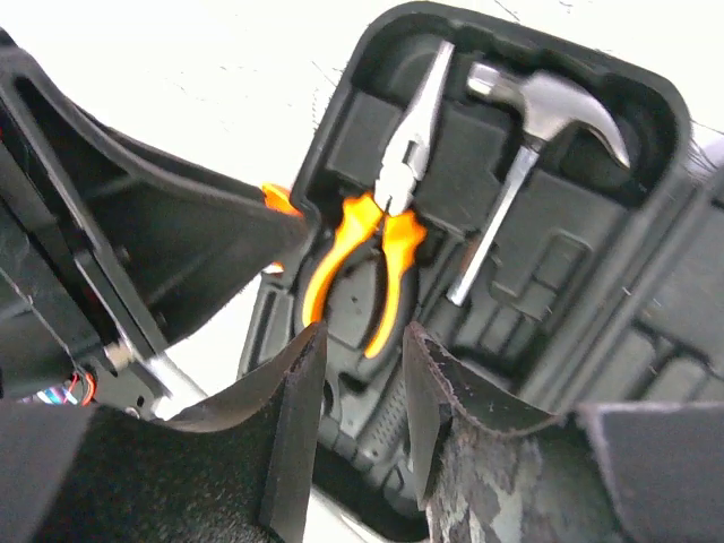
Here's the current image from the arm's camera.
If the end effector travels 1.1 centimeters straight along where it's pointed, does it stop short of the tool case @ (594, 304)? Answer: Yes.
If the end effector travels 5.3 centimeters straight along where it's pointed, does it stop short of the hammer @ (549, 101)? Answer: Yes.
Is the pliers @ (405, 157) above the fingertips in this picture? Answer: Yes.
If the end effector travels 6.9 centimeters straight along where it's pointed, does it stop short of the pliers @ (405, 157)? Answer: Yes.
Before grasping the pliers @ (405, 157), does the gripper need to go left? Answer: No.
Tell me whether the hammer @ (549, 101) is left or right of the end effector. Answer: Right.
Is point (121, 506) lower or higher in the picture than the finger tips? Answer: Lower.
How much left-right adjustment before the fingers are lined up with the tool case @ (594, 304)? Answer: Right: 9.5 centimeters.
